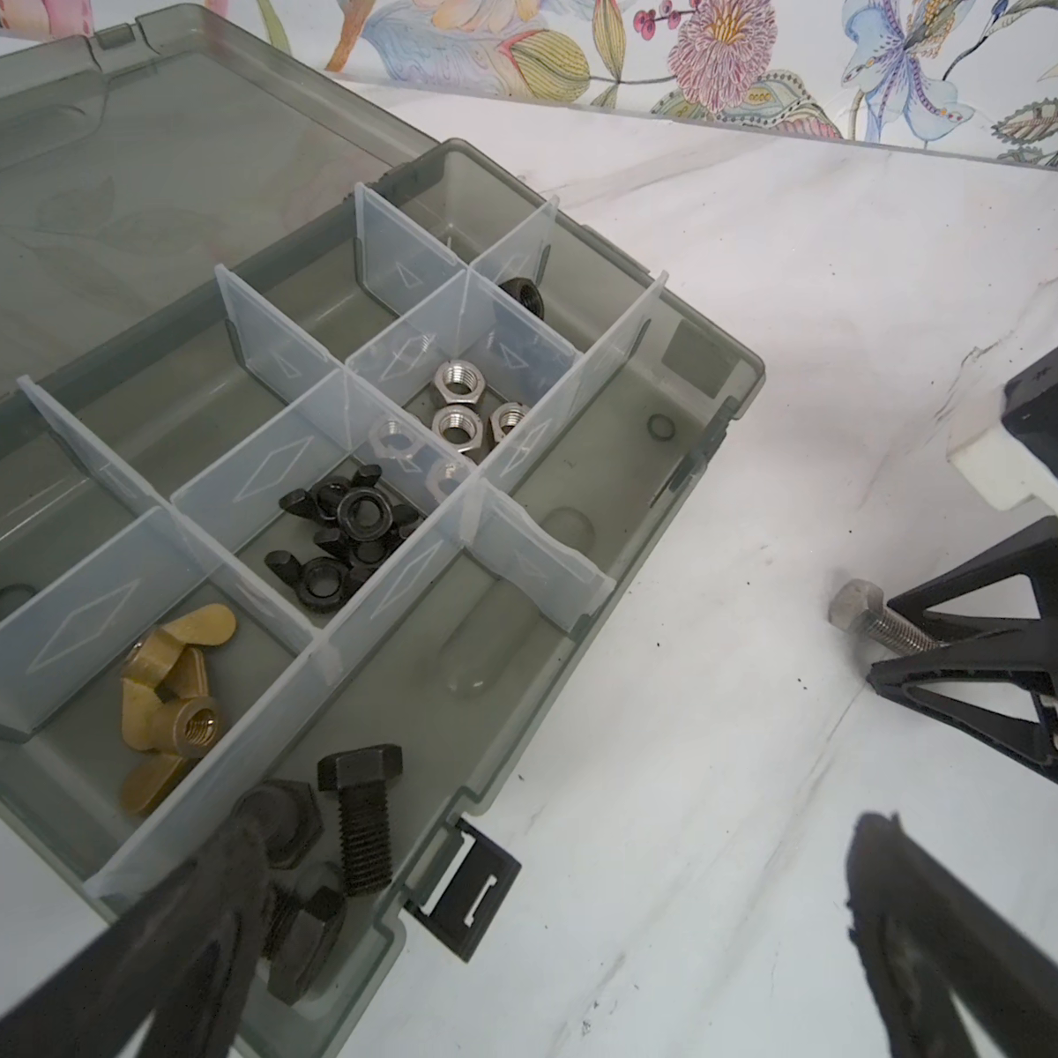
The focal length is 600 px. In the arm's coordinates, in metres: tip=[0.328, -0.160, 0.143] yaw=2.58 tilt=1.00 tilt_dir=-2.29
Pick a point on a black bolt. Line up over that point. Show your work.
Black bolt: at (353, 773)
Where the gripper would land: (477, 866)
Offset right in the image ≈ -0.039 m
Offset up in the image ≈ 0.024 m
Image right, in the arm's axes = (cos(yaw), sin(yaw)) = (cos(2.58), sin(2.58)) = (-0.846, 0.533)
Image up, in the arm's axes = (-sin(yaw), cos(yaw)) = (-0.533, -0.846)
Move = offset right · image right + offset up · image up = -0.039 · (-0.846, 0.533) + 0.024 · (-0.533, -0.846) = (0.020, -0.041) m
Goal = tip + move = (0.328, -0.160) + (0.020, -0.041) = (0.348, -0.201) m
Distance to move = √(0.020² + (-0.041)²) = 0.046 m
Lined up already (within 0.02 m)? 0.046 ≥ 0.02, so no
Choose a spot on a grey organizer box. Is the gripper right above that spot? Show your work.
Grey organizer box: at (183, 391)
Where the gripper would land: (477, 866)
Offset right in the image ≈ -0.130 m
Offset up in the image ≈ 0.164 m
Image right, in the arm's axes = (cos(yaw), sin(yaw)) = (cos(2.58), sin(2.58)) = (-0.846, 0.533)
Image up, in the arm's axes = (-sin(yaw), cos(yaw)) = (-0.533, -0.846)
Move = offset right · image right + offset up · image up = -0.130 · (-0.846, 0.533) + 0.164 · (-0.533, -0.846) = (0.023, -0.208) m
Goal = tip + move = (0.328, -0.160) + (0.023, -0.208) = (0.351, -0.368) m
Distance to move = √(0.023² + (-0.208)²) = 0.209 m
Lined up (within 0.02 m)? 0.209 ≥ 0.02, so no
